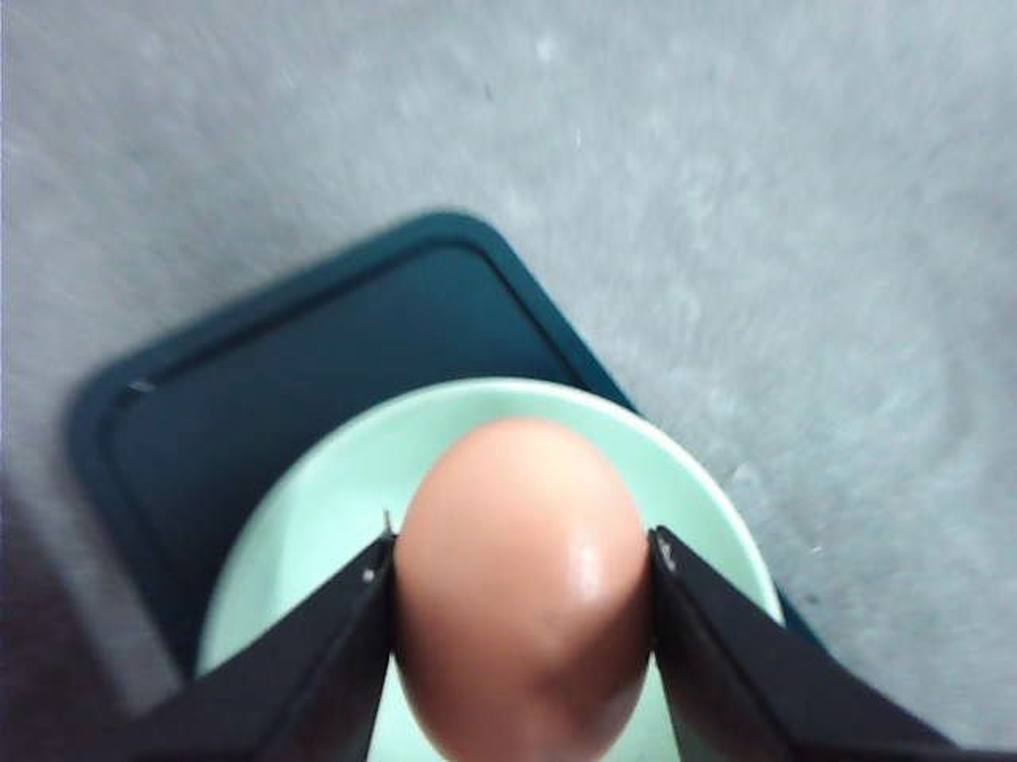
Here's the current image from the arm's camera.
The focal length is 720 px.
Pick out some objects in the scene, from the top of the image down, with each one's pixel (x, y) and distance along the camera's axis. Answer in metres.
1. dark blue tray: [175, 443]; 0.234 m
2. light green plate: [331, 504]; 0.192 m

